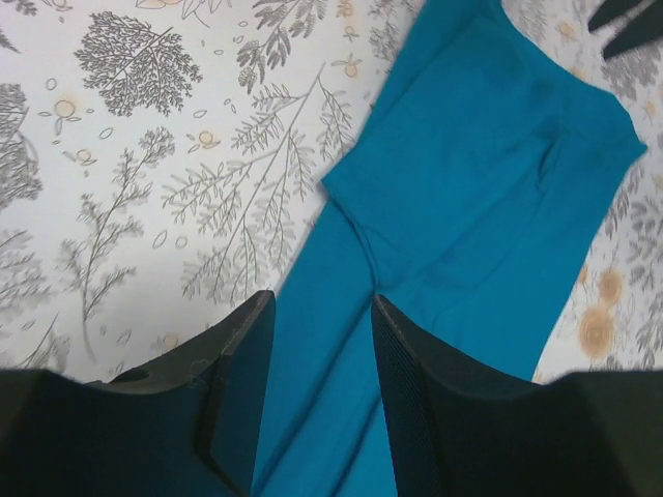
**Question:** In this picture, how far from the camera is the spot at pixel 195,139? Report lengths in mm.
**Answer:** Maybe 232 mm.

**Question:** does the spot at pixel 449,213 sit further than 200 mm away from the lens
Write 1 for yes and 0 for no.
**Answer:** 1

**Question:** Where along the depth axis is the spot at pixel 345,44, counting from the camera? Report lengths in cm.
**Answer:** Somewhere near 26.8 cm.

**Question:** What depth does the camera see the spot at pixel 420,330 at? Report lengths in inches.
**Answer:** Maybe 4.1 in.

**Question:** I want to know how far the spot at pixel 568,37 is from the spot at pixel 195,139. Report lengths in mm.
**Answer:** Just about 323 mm.

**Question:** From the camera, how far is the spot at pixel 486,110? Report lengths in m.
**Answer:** 0.287 m or so.

